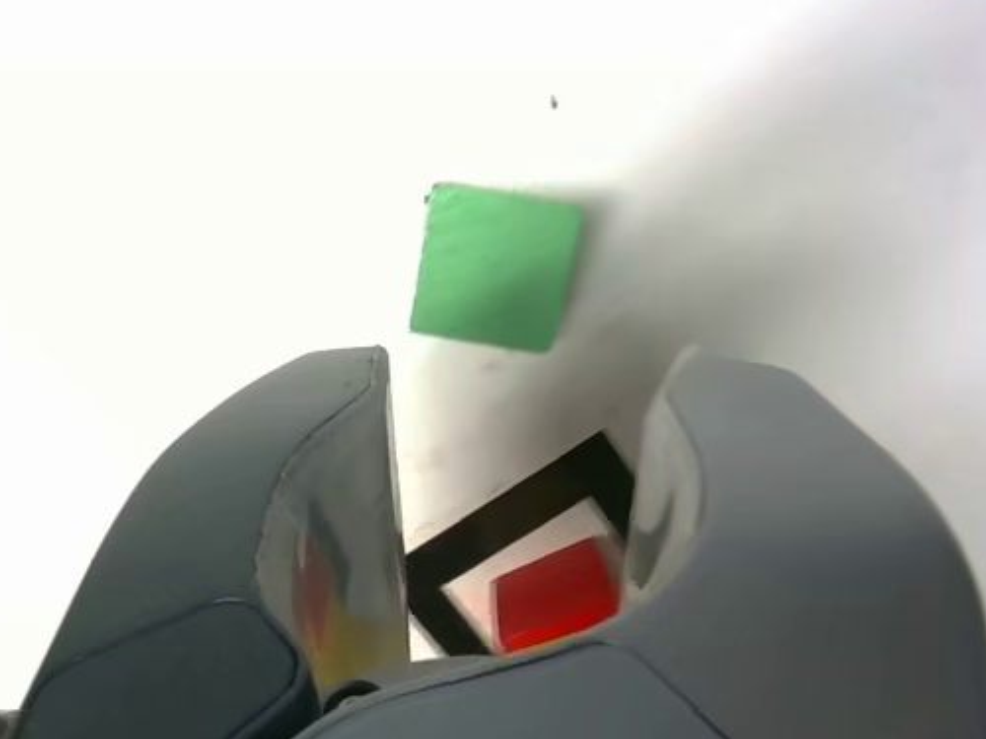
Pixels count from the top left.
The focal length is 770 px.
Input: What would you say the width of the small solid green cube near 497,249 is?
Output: roughly 3.9 cm
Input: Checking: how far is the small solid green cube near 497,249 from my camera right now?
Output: roughly 20.5 cm
